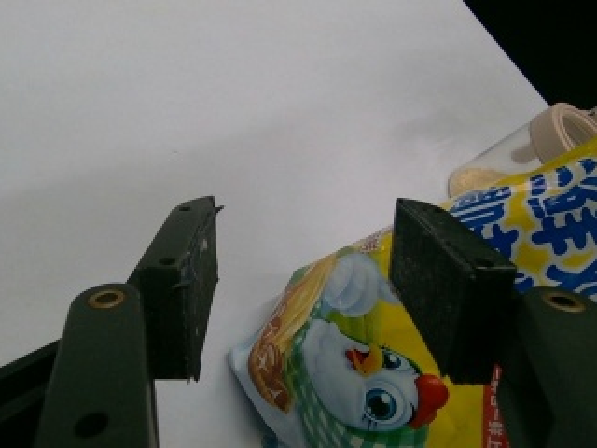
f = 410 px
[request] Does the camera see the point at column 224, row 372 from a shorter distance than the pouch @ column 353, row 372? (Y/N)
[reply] N.
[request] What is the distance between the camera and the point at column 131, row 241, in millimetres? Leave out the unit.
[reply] 195
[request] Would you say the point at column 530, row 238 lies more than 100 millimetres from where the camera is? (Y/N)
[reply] Y.
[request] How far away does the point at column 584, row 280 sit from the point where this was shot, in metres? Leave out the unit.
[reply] 0.119
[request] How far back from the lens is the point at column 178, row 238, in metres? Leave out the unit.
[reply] 0.084
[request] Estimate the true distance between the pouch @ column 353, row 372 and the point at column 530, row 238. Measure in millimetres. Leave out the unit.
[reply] 71
